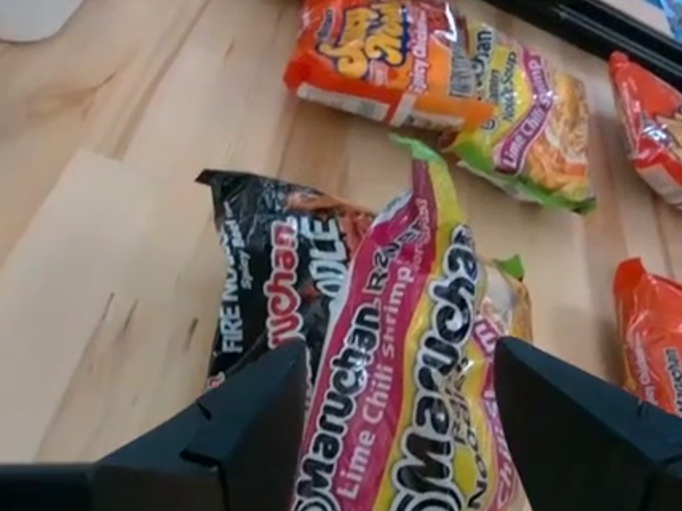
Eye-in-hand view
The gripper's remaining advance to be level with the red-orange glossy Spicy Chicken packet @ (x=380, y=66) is 23.0 cm.
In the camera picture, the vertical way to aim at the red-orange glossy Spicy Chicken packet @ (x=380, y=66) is up.
